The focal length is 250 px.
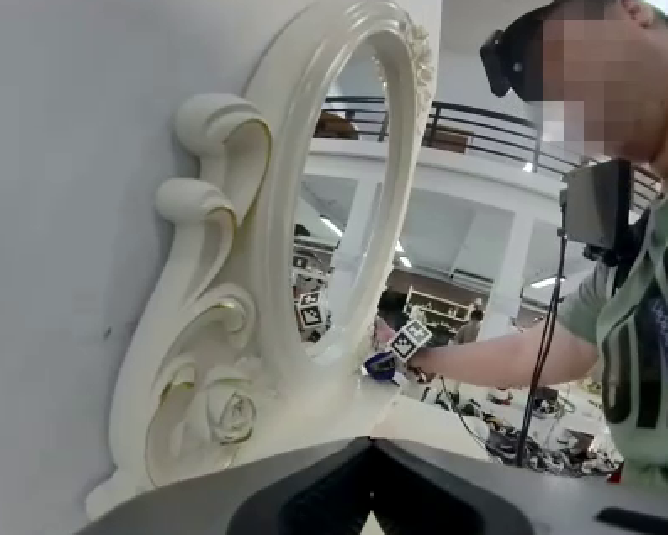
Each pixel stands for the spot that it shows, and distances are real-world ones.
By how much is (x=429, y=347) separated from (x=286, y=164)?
22.02 inches

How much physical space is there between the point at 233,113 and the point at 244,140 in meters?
0.020

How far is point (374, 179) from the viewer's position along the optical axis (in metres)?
3.049

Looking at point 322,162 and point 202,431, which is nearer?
point 202,431

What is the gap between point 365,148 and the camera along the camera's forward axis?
3.102 metres

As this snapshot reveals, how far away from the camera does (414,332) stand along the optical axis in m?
0.593

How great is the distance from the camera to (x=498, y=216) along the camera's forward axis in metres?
2.571

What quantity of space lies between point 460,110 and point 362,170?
154.2 cm

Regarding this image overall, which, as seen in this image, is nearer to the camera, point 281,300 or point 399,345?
point 281,300

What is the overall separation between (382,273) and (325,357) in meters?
0.279

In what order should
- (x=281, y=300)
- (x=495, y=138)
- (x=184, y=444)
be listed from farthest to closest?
1. (x=495, y=138)
2. (x=281, y=300)
3. (x=184, y=444)

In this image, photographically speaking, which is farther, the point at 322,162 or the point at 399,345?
the point at 322,162

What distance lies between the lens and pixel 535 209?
2.217 m

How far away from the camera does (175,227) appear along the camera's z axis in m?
0.173

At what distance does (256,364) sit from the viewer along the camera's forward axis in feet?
0.766

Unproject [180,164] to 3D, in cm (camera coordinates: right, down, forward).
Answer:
(-11.1, -7.7, 17.3)

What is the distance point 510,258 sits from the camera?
2284mm

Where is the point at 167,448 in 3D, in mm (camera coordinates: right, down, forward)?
(-129, 126, 144)

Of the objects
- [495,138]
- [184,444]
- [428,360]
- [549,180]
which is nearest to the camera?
[184,444]

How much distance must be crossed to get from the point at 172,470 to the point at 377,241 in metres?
0.613

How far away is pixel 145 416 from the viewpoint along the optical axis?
0.133 m

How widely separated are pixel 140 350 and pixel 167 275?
55 mm

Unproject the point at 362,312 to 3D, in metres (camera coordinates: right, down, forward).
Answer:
(0.068, 0.106, 0.599)
